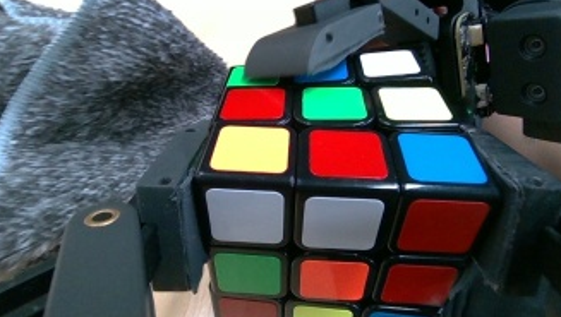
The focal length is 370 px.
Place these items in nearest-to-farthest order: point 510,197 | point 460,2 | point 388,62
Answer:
point 510,197
point 388,62
point 460,2

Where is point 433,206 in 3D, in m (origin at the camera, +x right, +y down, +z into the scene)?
(0.028, 0.009, 0.069)

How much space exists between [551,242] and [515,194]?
12mm

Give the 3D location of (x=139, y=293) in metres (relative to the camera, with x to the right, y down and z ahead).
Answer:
(-0.020, 0.019, 0.054)

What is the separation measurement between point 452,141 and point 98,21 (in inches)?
4.68

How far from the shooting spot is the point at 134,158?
0.16 metres

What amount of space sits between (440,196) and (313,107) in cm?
3.5

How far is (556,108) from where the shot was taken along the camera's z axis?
13.3 centimetres

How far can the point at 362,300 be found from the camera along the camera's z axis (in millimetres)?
89

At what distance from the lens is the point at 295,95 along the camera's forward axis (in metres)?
0.09

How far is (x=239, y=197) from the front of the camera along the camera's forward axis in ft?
0.24

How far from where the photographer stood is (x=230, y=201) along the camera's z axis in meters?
0.07

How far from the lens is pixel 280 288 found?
90mm

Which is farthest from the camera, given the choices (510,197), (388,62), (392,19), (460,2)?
(460,2)

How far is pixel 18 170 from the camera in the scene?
0.413ft

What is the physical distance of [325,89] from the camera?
0.09 m

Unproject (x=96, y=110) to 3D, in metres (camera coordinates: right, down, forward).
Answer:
(-0.072, -0.019, 0.148)

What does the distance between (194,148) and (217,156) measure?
1.1cm

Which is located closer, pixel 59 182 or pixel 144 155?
pixel 59 182

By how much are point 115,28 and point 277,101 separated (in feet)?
0.26

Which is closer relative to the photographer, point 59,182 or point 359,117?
point 359,117

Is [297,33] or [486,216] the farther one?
[297,33]

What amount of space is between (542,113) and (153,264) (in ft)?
0.48
